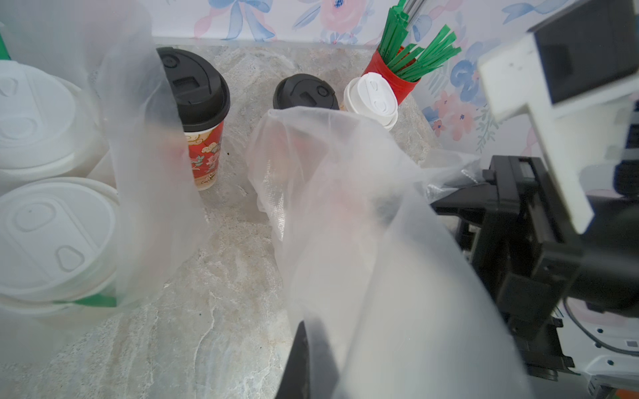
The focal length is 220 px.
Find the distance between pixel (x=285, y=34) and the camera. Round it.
0.57 m
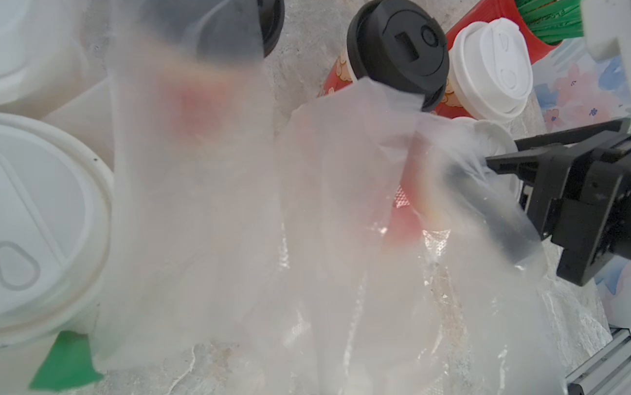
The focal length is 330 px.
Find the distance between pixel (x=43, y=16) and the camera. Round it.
0.15 m
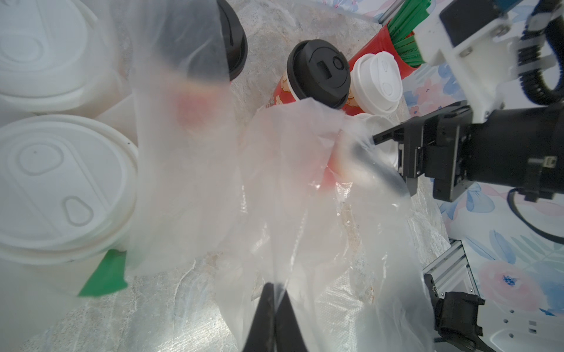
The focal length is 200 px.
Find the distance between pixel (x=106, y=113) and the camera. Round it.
0.14 m
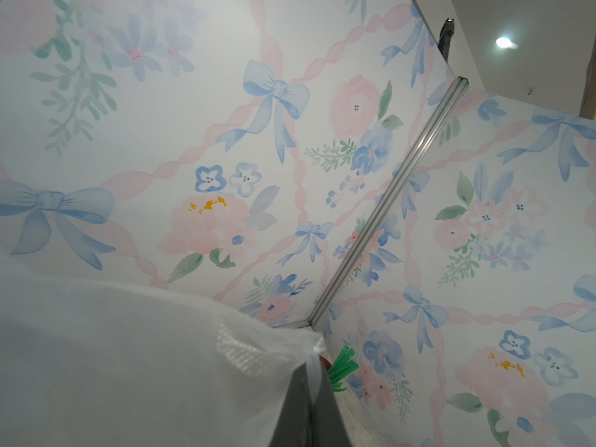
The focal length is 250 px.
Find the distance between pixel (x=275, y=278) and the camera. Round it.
0.78 m
